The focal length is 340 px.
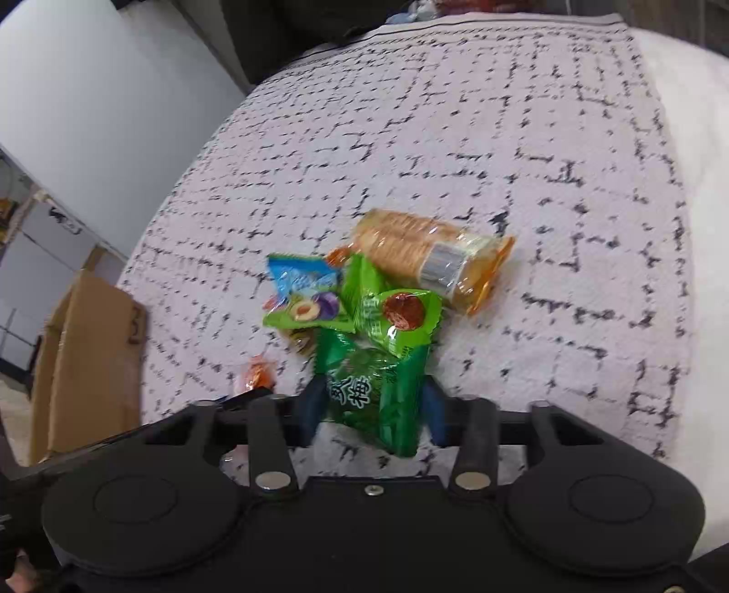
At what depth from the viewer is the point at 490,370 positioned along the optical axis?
15.0 cm

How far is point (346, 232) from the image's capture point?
238 millimetres

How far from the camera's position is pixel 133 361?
28.3 centimetres

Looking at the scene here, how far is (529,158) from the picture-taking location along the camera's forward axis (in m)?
0.194

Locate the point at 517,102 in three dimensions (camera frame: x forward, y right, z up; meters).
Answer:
(0.225, 0.117, 0.161)

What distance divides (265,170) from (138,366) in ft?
0.831

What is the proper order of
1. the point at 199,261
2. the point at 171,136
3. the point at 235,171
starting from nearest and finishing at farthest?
1. the point at 199,261
2. the point at 235,171
3. the point at 171,136

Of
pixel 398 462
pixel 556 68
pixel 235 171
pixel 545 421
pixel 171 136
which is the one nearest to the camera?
pixel 545 421

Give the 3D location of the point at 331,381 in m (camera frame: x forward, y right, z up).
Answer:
(0.137, -0.017, -0.033)

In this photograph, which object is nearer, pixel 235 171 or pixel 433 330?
pixel 433 330

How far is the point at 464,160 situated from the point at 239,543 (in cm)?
24.0

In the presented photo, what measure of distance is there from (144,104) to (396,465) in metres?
1.554

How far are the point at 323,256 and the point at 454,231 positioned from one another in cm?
10.9

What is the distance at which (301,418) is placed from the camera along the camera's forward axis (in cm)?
9.5

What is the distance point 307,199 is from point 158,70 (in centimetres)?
140.3

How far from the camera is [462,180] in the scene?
0.211m

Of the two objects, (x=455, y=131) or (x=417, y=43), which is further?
(x=417, y=43)

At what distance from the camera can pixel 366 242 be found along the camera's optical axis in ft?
0.618

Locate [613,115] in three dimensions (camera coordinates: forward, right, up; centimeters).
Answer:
(17.9, 18.0, 13.9)

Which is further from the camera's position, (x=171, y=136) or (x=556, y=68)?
(x=171, y=136)

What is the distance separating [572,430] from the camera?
0.239ft

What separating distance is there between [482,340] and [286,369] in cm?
11.8

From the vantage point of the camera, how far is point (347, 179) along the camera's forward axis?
270 mm
